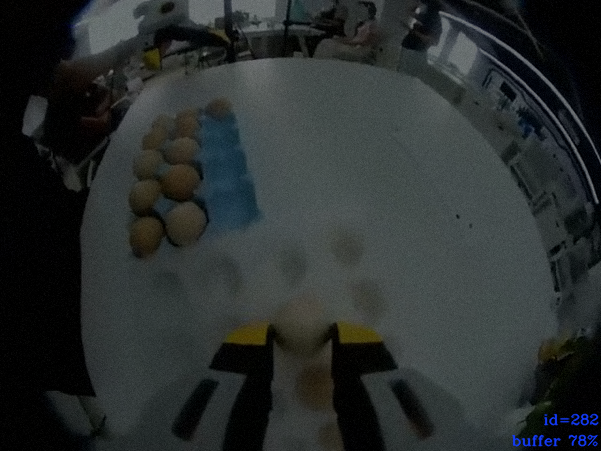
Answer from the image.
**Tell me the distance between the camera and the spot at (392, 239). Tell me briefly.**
Its depth is about 20.2 centimetres.

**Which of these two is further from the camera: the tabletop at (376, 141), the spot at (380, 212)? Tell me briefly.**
It would be the tabletop at (376, 141).

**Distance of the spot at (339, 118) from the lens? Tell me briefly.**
It's about 29.5 centimetres away.

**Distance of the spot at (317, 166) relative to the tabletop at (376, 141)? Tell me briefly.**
About 12.7 centimetres.

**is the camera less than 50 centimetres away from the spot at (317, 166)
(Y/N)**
Y.

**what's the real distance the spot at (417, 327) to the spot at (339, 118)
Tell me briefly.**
Straight line: 32.6 centimetres.

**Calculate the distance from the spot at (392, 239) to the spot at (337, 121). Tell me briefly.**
21.5 centimetres

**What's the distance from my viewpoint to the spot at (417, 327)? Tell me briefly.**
About 16.1 centimetres.

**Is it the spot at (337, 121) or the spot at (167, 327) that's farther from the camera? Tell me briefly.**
It would be the spot at (337, 121).

